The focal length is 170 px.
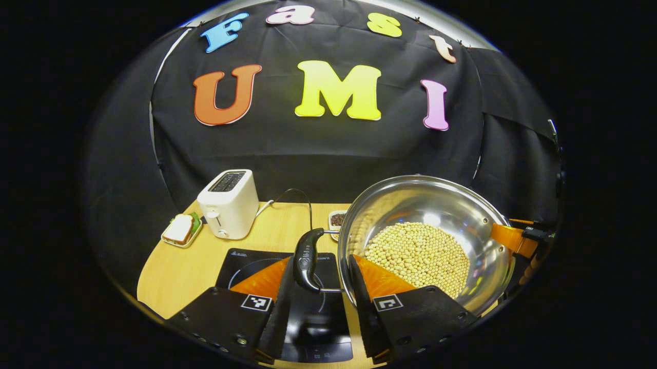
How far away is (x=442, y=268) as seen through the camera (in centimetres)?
15.3

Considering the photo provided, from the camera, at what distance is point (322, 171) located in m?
0.662

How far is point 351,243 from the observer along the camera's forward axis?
16.4 cm

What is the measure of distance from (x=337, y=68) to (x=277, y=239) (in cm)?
71.9

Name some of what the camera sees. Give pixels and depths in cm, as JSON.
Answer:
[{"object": "pot", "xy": [425, 240], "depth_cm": 19.5}, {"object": "induction cooktop", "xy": [308, 307], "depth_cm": 22.3}]

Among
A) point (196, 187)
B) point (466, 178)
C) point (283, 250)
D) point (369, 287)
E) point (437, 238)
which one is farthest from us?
point (466, 178)

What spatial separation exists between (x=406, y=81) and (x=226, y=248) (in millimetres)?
950

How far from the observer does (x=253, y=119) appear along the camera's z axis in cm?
53.2

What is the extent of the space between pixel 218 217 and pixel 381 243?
1.240 ft

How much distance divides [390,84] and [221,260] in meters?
0.900

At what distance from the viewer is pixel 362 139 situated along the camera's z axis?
623 mm

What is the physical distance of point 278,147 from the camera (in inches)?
23.65

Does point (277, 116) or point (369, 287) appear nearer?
point (369, 287)

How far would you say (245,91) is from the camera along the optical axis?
47.1cm

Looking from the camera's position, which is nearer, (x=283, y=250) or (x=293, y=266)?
(x=293, y=266)

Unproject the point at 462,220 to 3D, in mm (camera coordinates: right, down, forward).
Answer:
(225, 63, 198)

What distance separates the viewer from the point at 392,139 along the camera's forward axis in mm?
618

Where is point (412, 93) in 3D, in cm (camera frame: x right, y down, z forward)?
(37.1, -46.4, 52.3)
